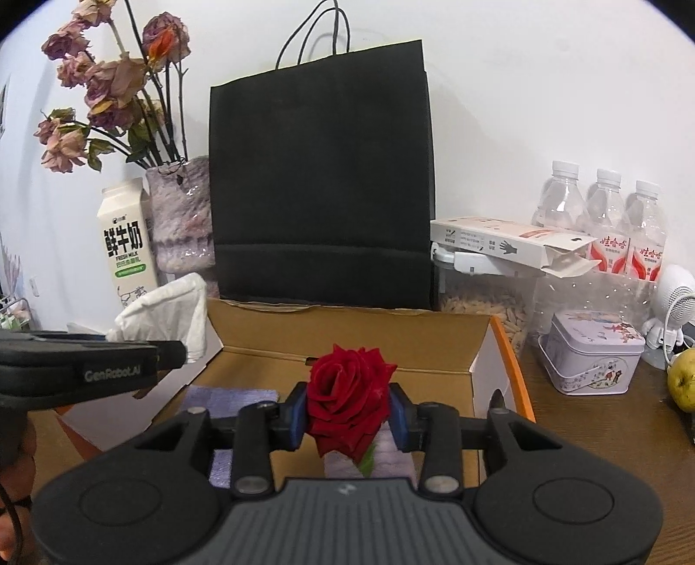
camera range to the spot at x=105, y=200:
34.5 cm
the spot at x=467, y=243 camera depth:
28.1 cm
depth order the spot at x=161, y=113 vs the spot at x=387, y=132 - farther:
The spot at x=161, y=113
